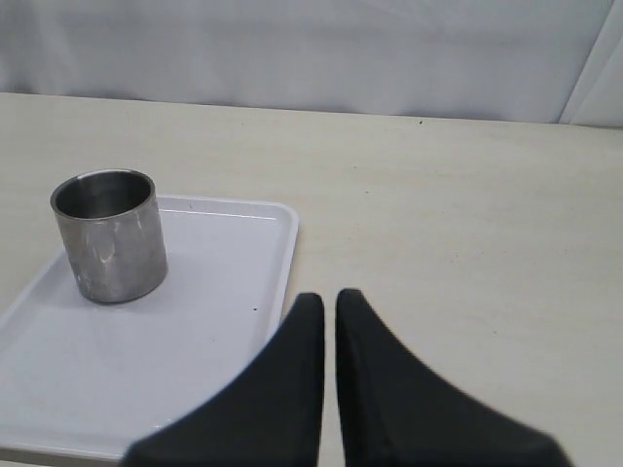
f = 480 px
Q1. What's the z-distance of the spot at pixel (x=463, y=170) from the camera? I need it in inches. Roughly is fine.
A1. Roughly 23 inches.

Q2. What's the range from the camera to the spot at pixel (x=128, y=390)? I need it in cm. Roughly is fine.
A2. Approximately 32 centimeters.

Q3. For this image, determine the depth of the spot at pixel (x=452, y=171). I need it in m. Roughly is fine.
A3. The depth is 0.58 meters.

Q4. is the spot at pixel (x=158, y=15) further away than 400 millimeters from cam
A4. yes

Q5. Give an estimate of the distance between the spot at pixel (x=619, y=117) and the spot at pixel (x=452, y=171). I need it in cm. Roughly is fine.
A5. Estimated: 30 centimeters.

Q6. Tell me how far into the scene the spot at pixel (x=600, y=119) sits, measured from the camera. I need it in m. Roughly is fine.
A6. Its depth is about 0.70 meters.

